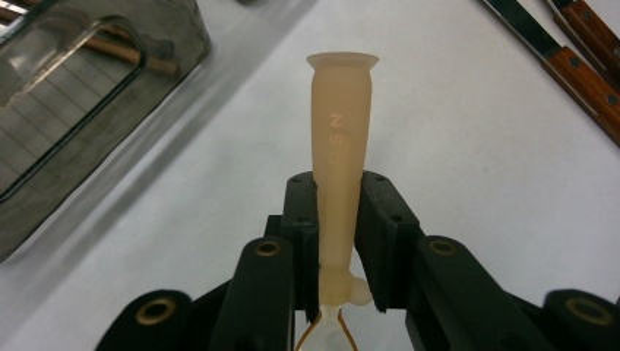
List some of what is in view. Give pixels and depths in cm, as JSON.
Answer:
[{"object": "spoon", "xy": [341, 146], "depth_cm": 8.5}]

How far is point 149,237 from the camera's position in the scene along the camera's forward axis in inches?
5.94

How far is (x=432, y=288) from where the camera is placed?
6.0 cm

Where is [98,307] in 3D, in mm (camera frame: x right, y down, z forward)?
(-96, 60, 144)

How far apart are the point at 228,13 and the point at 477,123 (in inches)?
5.85

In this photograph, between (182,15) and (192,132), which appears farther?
(192,132)

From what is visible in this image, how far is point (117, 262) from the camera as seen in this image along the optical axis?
14.8 cm

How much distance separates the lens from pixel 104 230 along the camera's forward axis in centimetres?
15.0

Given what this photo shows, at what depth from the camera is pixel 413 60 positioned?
0.175 meters

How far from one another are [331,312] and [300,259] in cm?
2.9

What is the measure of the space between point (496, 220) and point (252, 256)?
14.3cm

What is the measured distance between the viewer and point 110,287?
0.478 ft

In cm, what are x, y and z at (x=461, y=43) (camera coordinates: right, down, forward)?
(8.6, -7.5, 17.9)

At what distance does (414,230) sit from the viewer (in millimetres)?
72

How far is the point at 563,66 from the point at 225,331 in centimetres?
20.9

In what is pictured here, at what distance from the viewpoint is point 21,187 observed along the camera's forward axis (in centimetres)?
12.1

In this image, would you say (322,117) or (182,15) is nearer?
(322,117)
